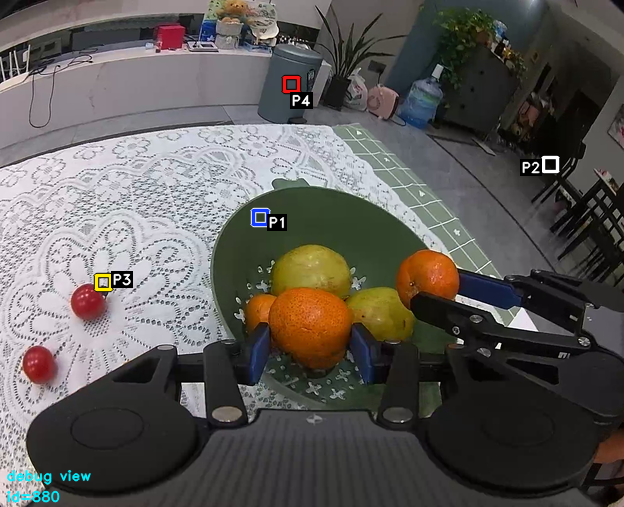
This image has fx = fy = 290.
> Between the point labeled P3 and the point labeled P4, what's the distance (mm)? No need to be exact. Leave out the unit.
1323
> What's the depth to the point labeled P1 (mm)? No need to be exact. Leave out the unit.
235
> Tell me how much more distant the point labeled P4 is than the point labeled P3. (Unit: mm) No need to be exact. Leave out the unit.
995
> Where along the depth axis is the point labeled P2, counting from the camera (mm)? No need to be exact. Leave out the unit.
3520
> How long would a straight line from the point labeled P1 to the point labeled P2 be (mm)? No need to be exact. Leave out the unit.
5480
